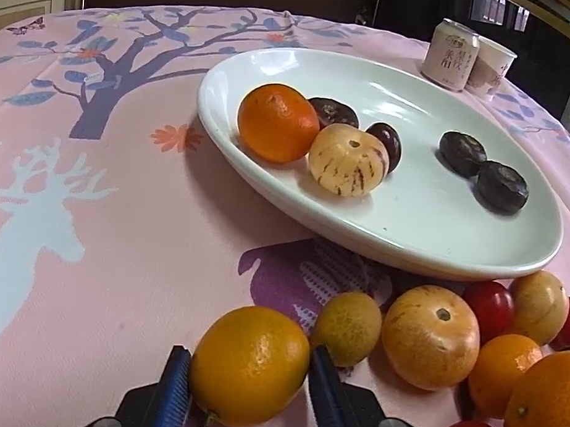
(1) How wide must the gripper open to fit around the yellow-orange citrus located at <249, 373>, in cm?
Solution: 3.4 centimeters wide.
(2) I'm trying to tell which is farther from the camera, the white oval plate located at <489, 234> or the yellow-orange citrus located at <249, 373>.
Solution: The white oval plate is farther.
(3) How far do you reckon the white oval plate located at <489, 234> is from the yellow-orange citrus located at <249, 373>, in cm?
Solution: 18.6 centimeters or so.
